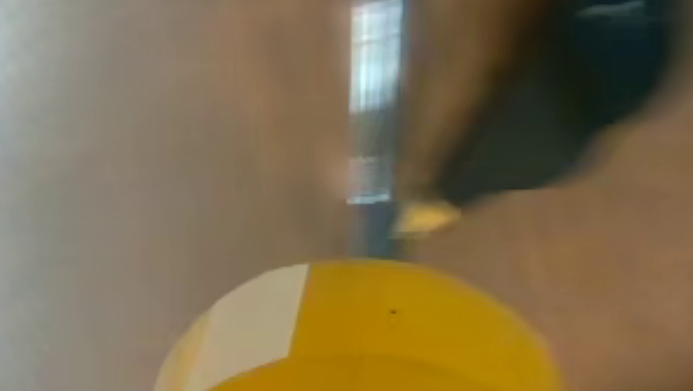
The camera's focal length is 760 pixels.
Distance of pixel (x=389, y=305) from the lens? 7.8 centimeters.
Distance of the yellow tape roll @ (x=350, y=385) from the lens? 7.2 centimeters.
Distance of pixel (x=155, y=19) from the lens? 19.4 centimeters.
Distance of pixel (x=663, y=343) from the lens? 25.4 centimeters.
